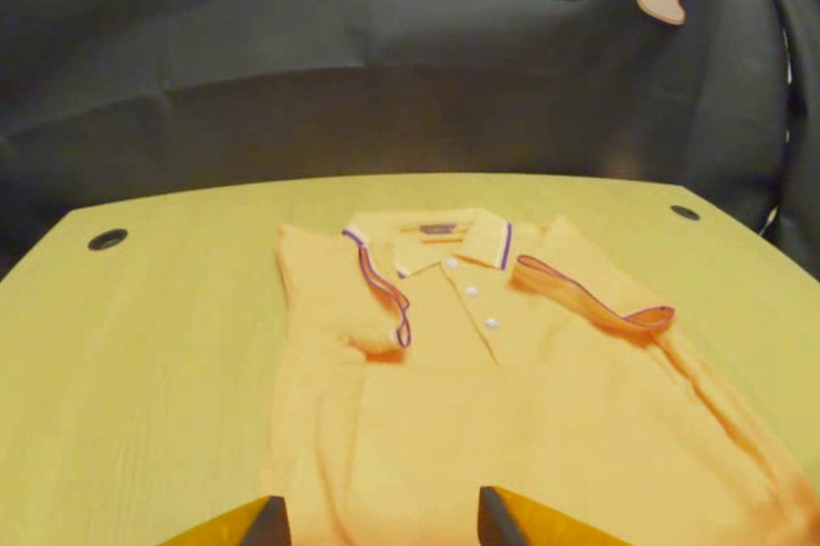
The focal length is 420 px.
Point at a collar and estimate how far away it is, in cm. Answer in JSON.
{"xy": [415, 239], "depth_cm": 41.9}
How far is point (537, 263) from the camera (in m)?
0.34
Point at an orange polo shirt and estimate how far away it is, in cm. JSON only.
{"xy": [492, 364], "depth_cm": 27.6}
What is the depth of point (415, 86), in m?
0.55
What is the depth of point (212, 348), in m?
0.29
